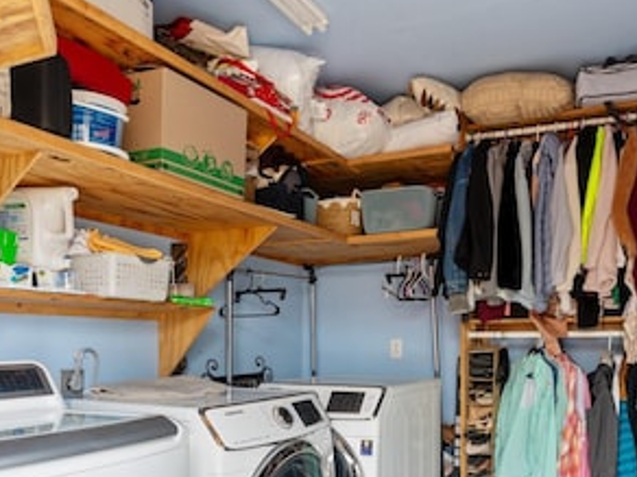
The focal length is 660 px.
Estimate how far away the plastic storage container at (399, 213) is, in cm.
308.2
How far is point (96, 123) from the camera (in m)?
1.842
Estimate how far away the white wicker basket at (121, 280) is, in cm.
209.8
